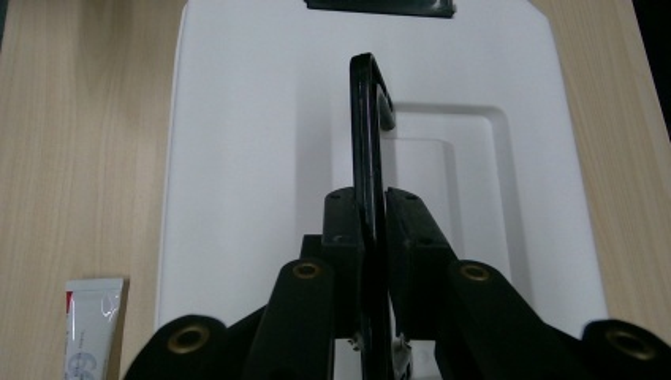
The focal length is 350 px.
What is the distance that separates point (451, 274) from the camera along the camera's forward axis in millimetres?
66

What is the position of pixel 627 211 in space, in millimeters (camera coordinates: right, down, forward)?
(272, 20, 318)

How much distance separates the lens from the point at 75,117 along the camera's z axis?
27.2 cm

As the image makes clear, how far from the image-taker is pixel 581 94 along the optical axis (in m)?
0.342

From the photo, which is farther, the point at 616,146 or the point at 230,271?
the point at 616,146

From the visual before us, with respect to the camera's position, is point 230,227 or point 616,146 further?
point 616,146

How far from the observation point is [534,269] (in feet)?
0.417

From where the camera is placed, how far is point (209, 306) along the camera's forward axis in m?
0.105

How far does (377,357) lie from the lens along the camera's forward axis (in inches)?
3.17

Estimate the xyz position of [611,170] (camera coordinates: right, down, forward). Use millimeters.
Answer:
(264, -19, 326)

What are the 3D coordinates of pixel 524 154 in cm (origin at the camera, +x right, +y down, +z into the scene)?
(7.8, -1.4, 14.0)

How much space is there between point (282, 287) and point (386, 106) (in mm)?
83

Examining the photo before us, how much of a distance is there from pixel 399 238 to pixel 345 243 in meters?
0.012

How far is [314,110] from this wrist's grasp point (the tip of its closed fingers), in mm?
46

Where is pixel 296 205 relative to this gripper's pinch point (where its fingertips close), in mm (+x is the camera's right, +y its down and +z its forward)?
(-22, -1, 6)

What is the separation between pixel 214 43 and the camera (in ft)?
0.471

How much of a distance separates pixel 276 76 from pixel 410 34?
0.064m

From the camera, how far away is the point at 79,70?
0.281 meters

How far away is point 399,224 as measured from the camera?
80 millimetres

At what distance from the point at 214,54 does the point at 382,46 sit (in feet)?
0.232

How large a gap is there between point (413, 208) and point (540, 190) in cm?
8.1

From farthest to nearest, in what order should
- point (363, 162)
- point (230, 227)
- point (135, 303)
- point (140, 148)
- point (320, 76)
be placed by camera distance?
point (140, 148), point (135, 303), point (320, 76), point (230, 227), point (363, 162)

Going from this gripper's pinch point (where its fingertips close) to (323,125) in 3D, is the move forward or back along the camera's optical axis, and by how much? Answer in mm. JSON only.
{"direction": "forward", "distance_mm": 19}

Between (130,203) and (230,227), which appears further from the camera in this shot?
(130,203)

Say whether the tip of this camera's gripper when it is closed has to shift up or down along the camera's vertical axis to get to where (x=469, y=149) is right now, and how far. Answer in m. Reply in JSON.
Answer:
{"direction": "up", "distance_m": 0.023}

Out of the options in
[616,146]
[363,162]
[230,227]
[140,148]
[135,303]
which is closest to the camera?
[363,162]

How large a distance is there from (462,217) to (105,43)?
1.049ft
